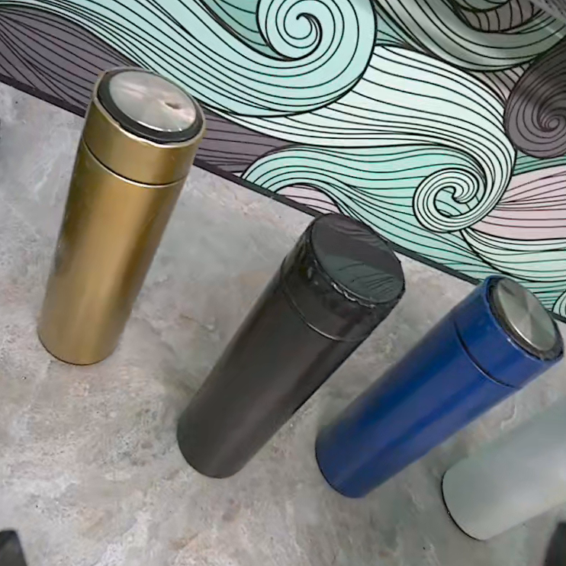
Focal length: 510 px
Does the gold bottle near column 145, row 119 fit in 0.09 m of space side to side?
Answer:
yes
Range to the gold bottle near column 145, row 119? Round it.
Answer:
0.27 m
